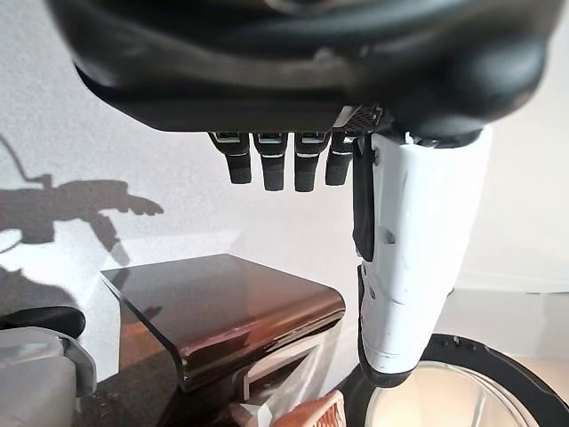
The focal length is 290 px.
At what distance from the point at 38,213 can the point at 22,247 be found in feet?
0.21

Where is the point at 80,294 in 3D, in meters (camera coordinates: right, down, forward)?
(-0.407, 0.161, 0.551)

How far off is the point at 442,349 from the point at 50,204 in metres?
0.85

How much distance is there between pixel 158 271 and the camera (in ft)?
1.92

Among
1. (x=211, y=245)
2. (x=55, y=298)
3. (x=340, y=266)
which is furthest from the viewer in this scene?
(x=340, y=266)

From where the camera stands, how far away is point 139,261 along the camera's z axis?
632 mm

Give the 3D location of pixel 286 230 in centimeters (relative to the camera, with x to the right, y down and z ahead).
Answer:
(-1.8, 6.7, 96.1)

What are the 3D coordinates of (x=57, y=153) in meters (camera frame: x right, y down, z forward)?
(-0.448, -0.110, 0.545)

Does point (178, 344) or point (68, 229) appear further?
point (68, 229)

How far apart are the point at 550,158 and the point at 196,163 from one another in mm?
1663

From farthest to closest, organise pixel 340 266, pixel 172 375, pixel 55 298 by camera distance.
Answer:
pixel 340 266 > pixel 55 298 > pixel 172 375

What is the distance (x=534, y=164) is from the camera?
1.45m

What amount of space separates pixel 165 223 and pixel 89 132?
24.3 centimetres

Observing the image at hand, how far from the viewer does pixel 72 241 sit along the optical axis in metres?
0.55

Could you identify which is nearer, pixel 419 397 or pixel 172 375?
pixel 172 375

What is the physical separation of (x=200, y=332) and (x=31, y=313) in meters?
0.35

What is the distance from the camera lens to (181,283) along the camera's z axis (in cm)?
51.6

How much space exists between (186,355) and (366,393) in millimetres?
481

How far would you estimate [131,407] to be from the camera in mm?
588

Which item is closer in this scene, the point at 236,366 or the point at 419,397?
the point at 236,366

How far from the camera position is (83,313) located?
1.761 ft

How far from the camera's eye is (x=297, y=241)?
99.6cm

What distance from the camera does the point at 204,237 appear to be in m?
0.75
